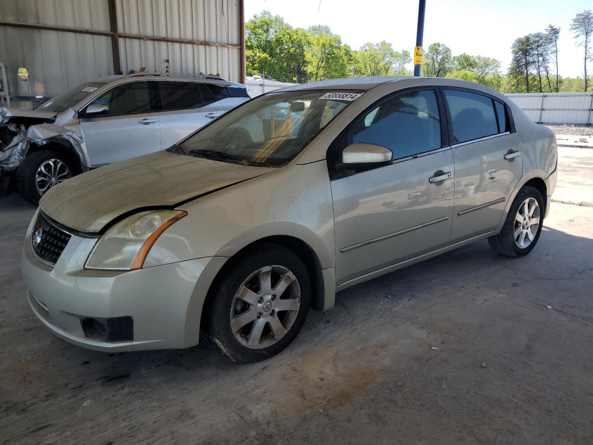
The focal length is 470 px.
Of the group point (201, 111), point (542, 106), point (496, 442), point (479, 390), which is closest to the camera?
point (496, 442)

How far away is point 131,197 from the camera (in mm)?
2527

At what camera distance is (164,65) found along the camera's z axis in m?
12.2

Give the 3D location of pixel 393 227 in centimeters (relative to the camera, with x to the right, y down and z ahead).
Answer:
(66, 4, 318)

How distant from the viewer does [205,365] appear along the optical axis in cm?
272

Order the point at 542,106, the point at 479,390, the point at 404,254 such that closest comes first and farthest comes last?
1. the point at 479,390
2. the point at 404,254
3. the point at 542,106

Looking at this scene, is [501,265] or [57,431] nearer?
[57,431]

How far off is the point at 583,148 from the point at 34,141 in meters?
16.0

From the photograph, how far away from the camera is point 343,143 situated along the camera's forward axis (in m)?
2.92

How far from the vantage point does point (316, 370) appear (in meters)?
2.67

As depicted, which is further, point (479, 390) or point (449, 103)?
point (449, 103)

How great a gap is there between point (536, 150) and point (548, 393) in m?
2.53

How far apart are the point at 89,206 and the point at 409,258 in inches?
86.2

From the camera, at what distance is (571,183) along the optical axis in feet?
27.8

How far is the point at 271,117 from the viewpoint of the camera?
11.4 ft

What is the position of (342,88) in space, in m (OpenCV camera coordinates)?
(0.33, -0.98, 3.39)

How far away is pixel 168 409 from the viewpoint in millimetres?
2338

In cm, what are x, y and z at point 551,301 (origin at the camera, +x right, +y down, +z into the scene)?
(197, 61, 360)

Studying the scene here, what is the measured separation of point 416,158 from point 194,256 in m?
1.78

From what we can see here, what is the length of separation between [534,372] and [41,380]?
2.76 metres

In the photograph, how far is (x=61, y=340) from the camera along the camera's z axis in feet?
9.75

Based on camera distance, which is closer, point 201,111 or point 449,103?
point 449,103

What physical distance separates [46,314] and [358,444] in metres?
1.76
